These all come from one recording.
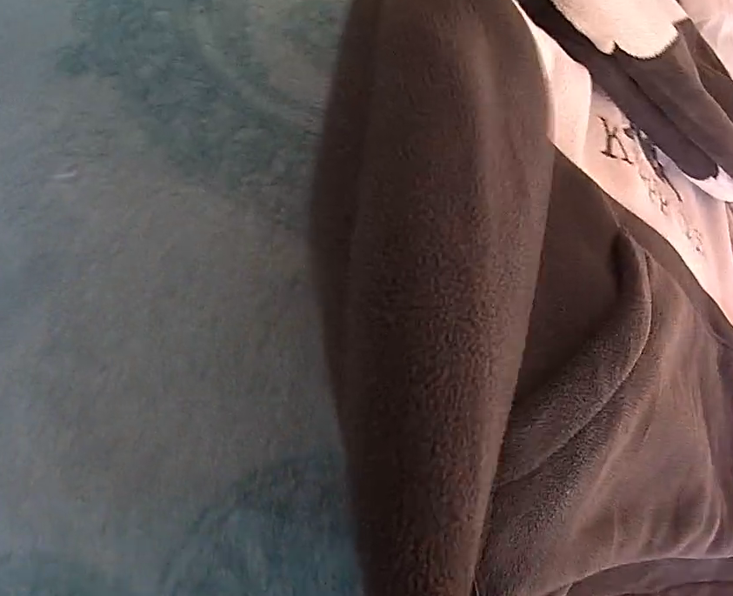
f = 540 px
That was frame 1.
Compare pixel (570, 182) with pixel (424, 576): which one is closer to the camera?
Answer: Pixel (424, 576)
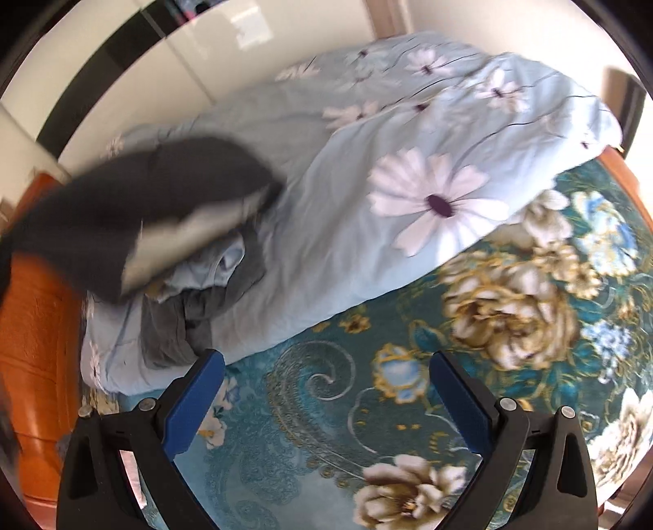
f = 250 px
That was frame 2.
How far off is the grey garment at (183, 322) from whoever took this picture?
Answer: 15.3 inches
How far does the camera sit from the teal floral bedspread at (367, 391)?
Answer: 12.2 inches
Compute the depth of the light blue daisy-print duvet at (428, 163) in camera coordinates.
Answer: 13.7 inches
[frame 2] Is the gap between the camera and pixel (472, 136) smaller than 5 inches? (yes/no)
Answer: No
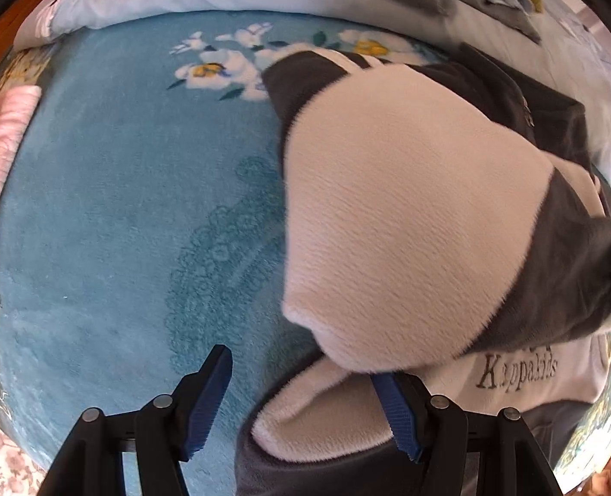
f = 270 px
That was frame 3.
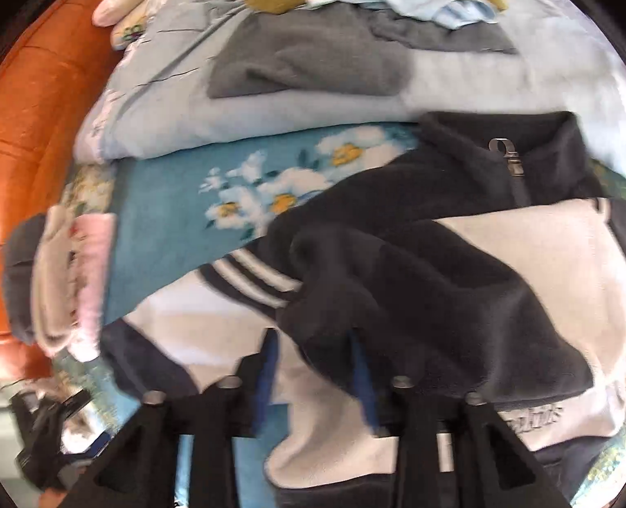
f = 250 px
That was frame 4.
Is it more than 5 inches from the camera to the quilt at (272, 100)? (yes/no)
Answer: Yes
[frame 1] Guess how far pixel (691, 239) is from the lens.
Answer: 10.7 inches
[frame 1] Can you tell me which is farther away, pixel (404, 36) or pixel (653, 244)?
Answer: Pixel (653, 244)
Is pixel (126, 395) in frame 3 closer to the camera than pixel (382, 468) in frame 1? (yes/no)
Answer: No
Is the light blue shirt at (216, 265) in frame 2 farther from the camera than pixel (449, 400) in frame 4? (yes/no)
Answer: Yes
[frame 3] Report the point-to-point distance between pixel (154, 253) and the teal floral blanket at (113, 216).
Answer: 2.0 inches
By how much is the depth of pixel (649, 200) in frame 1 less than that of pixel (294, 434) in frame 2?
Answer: 2.6 inches
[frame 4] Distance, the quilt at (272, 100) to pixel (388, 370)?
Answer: 9.6 inches
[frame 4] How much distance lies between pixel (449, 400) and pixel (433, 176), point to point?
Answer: 6.3 inches
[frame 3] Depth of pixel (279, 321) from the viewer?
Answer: 6.4 inches
